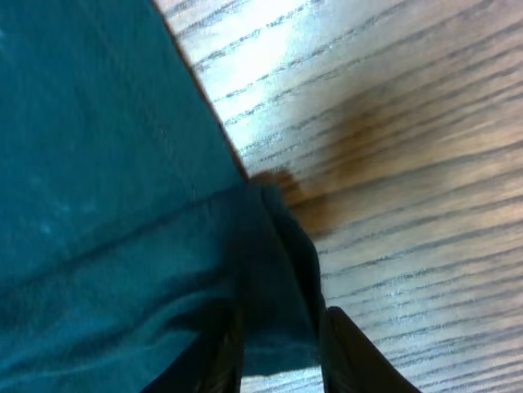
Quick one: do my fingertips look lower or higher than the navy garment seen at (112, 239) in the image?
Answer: Lower
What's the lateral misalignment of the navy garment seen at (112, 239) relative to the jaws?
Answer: Left by 6.1 cm
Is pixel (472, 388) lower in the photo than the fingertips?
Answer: Yes
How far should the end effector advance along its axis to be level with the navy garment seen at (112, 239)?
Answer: 3.8 cm
